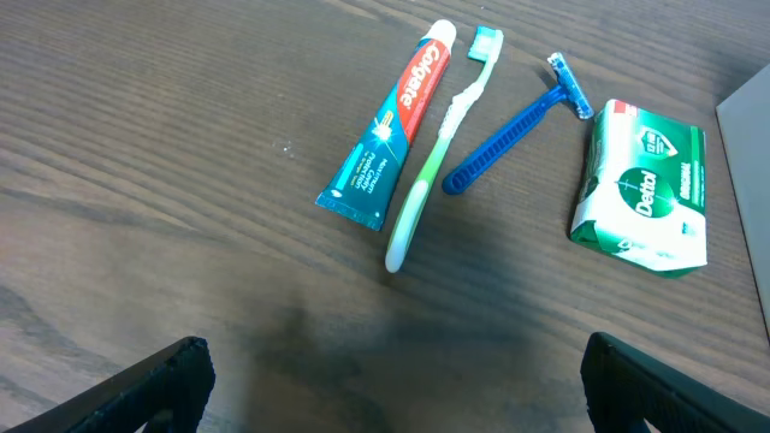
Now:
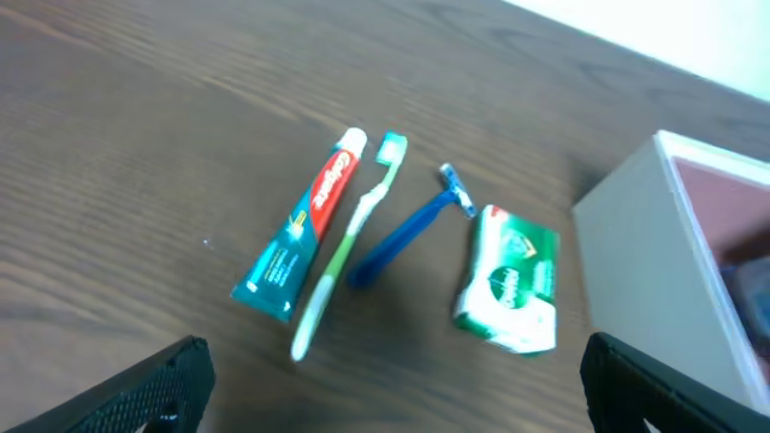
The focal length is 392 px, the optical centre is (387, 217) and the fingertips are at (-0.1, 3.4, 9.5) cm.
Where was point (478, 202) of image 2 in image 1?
[593, 101]
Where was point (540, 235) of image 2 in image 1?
[684, 131]
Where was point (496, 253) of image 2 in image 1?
[626, 152]
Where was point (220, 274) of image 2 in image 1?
[303, 181]
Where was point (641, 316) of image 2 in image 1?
out of view
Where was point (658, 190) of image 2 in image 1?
out of view
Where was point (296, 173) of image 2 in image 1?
[378, 74]
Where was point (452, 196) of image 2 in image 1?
[562, 94]
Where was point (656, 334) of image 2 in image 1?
out of view
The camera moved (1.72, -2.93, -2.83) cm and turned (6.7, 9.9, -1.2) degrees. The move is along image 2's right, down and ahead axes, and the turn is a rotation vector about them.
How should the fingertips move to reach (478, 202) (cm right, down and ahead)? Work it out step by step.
Match in image 1: (593, 101)
Lens distortion: small
With the camera's turn undone = (593, 101) rotated by (-6.7, -9.9, 1.2) degrees = (511, 159)
Parallax in y = 159 − 202 = -43 px
Pixels from centre = 159 − 217 = -58 px
Depth = (focal length × move down − pixels from centre × move ahead) / parallax = (392 × (-2.93) − (-58) × (-2.83)) / (-43) = (-1148.56 − 164.14) / (-43) = -1312.7 / (-43) = 30.5 cm
Right of the camera = (x − centre x) × depth / focal length = (478 − 387) × 30.5 / 392 = 7.1 cm
Down from the camera = (y − centre y) × depth / focal length = (202 − 217) × 30.5 / 392 = -1.2 cm
From the fingertips = (right, down, depth) − fingertips = (7.1, -1.2, 30.5) − (-0.1, 3.4, 9.5) = (7.2, -4.6, 21.0) cm
If I closed now, would that point be between the fingertips? no
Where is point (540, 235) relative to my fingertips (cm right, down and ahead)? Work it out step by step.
Match in image 1: (684, 131)
Lens distortion: small
With the camera's turn undone = (684, 131) rotated by (-6.7, -9.9, 1.2) degrees = (586, 189)
Parallax in x = 586 − 540 = 46 px
Pixels from centre = 586 − 387 = 199 px
Depth = (focal length × move right − pixels from centre × move ahead) / parallax = (392 × 1.72 − 199 × (-2.83)) / 46 = (674.24 − (-563.17)) / 46 = 1237.41 / 46 = 26.9 cm
Right of the camera = (x − centre x) × depth / focal length = (540 − 387) × 26.9 / 392 = 10.5 cm
Down from the camera = (y − centre y) × depth / focal length = (235 − 217) × 26.9 / 392 = 1.2 cm
From the fingertips = (right, down, depth) − fingertips = (10.5, 1.2, 26.9) − (-0.1, 3.4, 9.5) = (10.6, -2.2, 17.4) cm
If I closed now, would that point be between the fingertips? no
